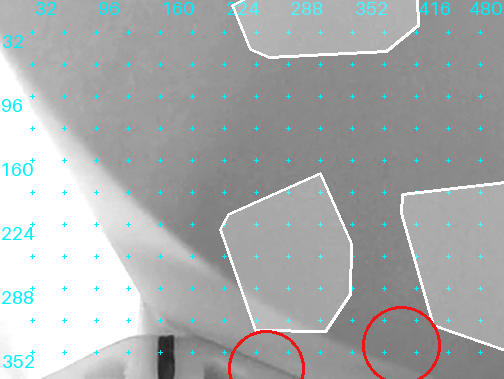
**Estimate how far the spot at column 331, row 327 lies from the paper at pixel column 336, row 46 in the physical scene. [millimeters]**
31 mm

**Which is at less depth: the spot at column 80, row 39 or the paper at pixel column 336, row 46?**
the paper at pixel column 336, row 46

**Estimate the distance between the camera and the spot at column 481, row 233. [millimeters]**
64 mm

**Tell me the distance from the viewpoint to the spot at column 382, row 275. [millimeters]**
72 mm

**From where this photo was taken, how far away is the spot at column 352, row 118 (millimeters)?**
68 mm

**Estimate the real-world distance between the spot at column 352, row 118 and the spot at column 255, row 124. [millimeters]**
12 mm

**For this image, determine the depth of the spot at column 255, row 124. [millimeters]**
75 mm

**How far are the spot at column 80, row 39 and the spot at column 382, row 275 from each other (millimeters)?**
50 mm

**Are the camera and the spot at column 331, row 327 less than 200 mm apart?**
yes

